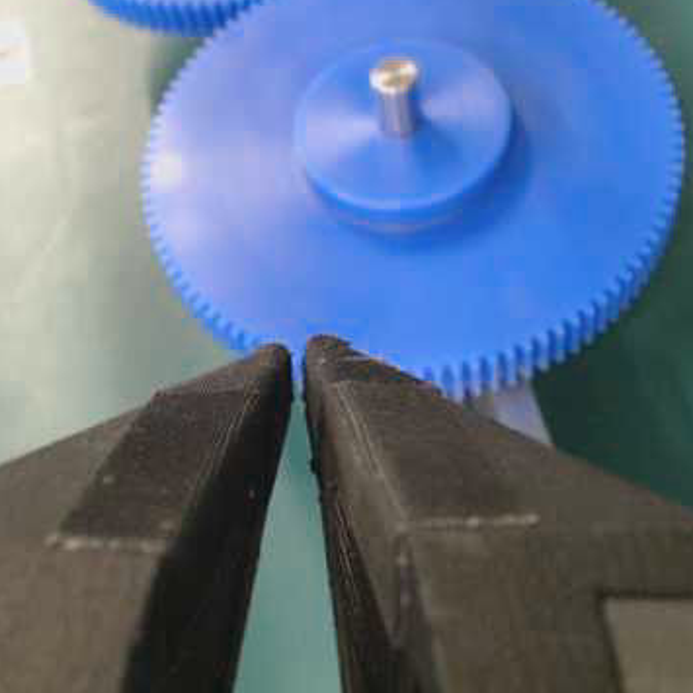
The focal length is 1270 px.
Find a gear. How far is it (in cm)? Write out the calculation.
Position in the image: (416, 161)
Edges: (159, 111), (673, 218)
Span in pixels = √((673 − 159)² + (218 − 111)²) = 525 px
Real span ≈ 15.0 cm
Depth = focal length × real span ÷ span in pixels = 1270 × 15.0 ÷ 525 = 36.3 cm
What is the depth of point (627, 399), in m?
0.36
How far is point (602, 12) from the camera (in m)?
0.37
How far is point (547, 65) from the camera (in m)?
0.36
